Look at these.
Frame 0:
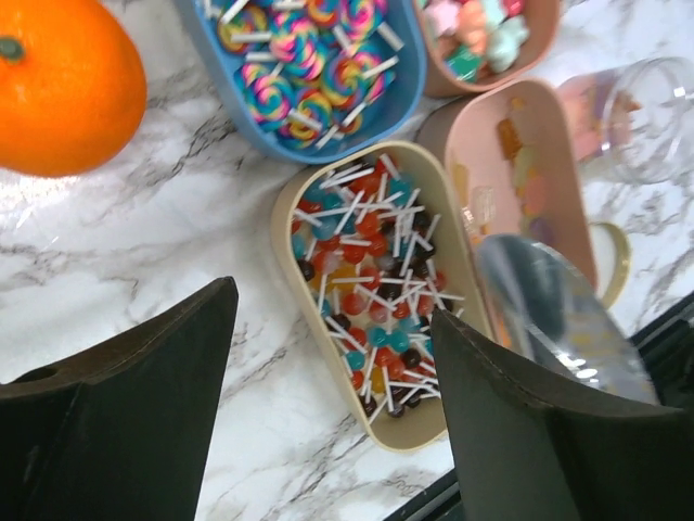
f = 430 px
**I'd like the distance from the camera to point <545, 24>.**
Around 10.2 in.

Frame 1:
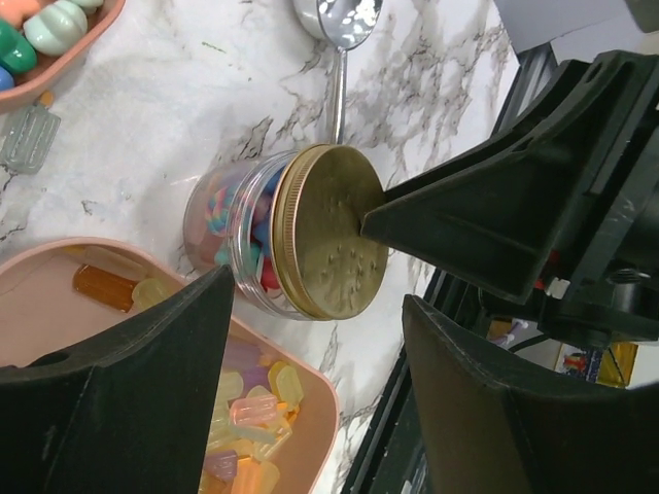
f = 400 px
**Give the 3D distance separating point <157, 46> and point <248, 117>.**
Roughly 2.3 in.

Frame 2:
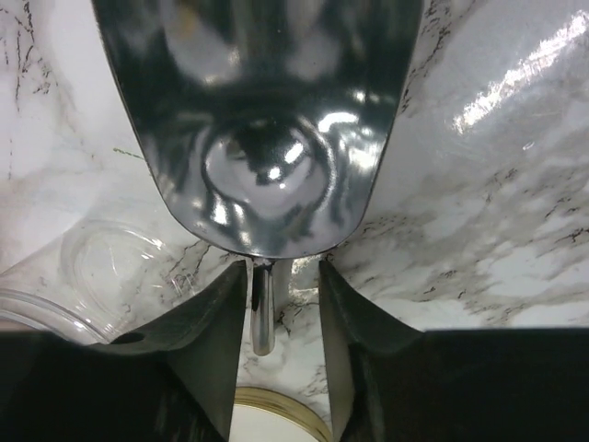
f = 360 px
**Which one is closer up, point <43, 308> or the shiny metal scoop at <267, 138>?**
The shiny metal scoop at <267, 138>.

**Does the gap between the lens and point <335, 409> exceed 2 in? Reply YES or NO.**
YES.

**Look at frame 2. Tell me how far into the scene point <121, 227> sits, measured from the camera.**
Depth: 6.5 in.

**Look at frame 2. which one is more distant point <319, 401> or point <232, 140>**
The farther one is point <319, 401>.

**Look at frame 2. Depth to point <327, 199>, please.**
Approximately 4.0 in.

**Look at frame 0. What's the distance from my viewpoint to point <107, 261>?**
Estimated at 8.5 in.

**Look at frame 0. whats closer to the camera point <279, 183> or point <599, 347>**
Point <599, 347> is the nearer one.

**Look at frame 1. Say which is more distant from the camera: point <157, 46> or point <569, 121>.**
Point <157, 46> is farther.

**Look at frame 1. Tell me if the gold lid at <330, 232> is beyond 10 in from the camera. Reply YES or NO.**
NO.

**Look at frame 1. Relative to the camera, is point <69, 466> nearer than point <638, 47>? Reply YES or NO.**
YES.

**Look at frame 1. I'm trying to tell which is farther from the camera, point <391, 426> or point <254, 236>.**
Looks like point <391, 426>.

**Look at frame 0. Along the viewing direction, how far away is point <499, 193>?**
The camera is 12.2 in from point <499, 193>.

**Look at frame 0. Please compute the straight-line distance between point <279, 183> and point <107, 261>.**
That's roughly 3.9 in.

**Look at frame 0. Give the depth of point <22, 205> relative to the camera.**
Estimated at 7.8 in.

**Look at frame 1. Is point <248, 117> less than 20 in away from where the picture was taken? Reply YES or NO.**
YES.

